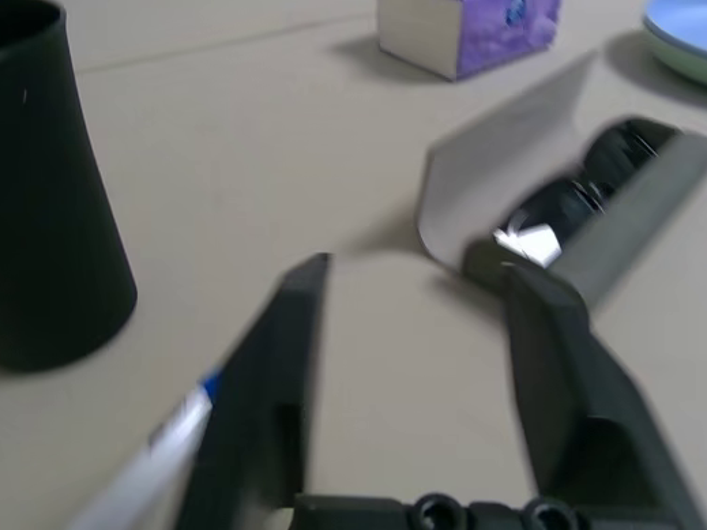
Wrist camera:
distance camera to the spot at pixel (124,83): 406 mm
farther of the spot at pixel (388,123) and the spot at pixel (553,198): the spot at pixel (388,123)
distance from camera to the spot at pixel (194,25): 497 mm
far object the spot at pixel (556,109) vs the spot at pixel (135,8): the spot at pixel (135,8)
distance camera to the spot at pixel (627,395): 82 mm
